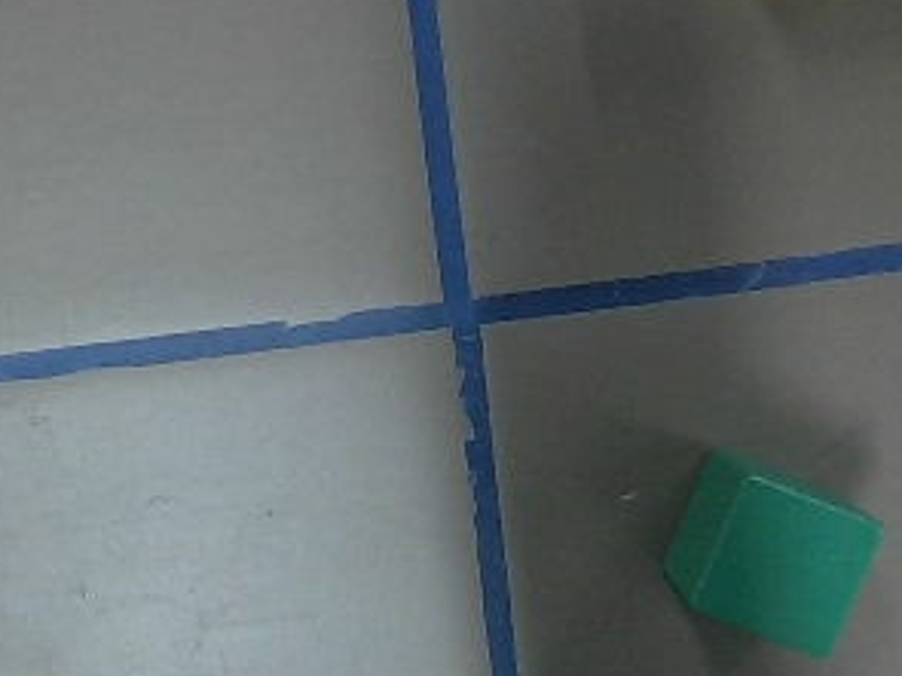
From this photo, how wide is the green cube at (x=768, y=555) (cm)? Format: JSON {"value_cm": 5.9}
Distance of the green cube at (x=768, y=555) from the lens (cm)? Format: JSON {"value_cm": 46.2}
